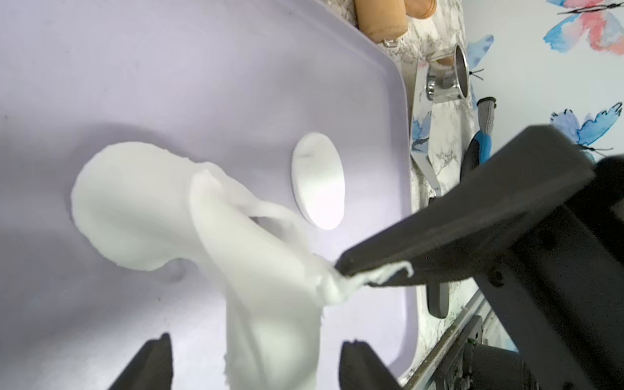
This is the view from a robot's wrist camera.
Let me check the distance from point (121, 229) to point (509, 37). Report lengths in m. 0.806m.
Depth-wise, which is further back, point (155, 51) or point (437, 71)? Point (437, 71).
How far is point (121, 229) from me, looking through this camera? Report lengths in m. 0.111m.
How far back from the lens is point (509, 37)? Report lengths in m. 0.713m.
